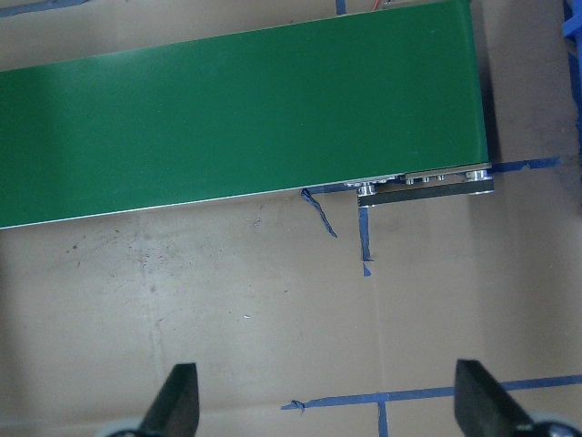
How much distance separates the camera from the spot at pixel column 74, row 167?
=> Maybe 41 cm.
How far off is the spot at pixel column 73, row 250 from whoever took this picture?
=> Looks like 48 cm.
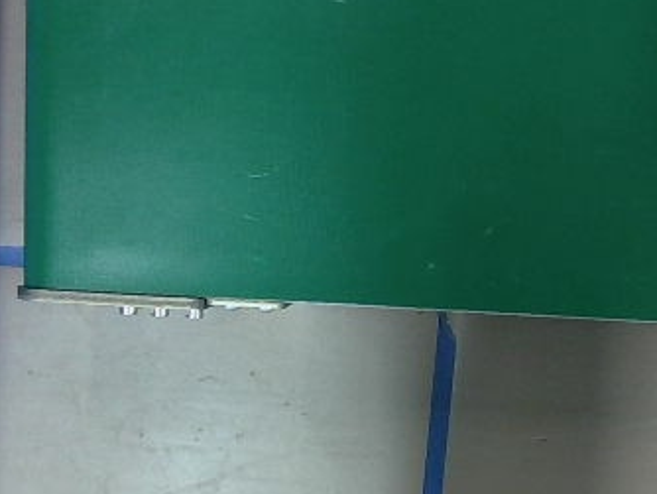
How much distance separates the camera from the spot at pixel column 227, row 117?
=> Maybe 39 cm.
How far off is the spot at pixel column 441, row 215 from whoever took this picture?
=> Looks like 38 cm.
